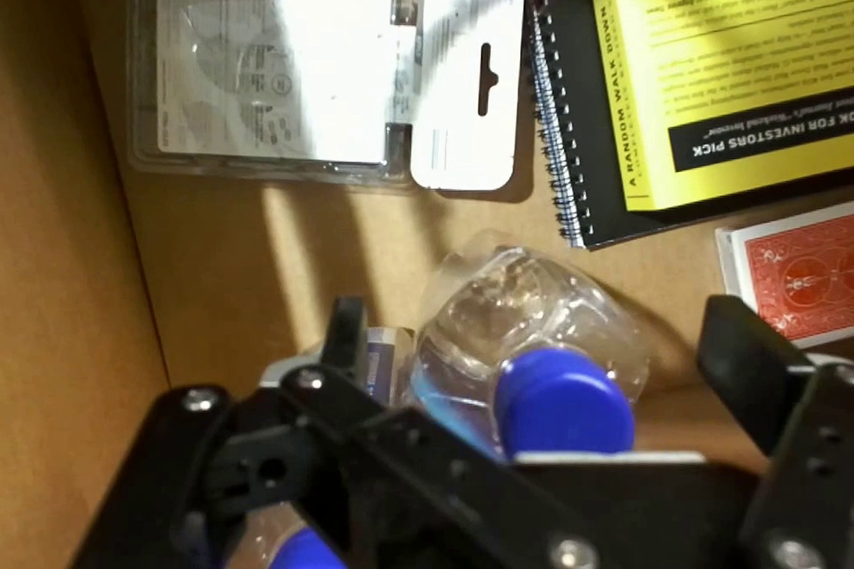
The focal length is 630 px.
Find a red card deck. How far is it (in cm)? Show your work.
Location: (833, 265)
Endpoints: (816, 209), (846, 337)
Apparent span = √((846 - 816)² + (337 - 209)²) = 131 px
Actual span ≈ 6.5 cm
Distance = focal length · actual span / apparent span = 630 · 6.5 / 131 = 31.3 cm
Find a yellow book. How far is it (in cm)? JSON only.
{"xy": [777, 44], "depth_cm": 26.8}
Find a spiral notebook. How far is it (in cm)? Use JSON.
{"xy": [573, 165], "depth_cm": 30.2}
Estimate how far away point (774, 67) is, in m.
0.269
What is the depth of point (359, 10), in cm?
28.1
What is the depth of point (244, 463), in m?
0.112
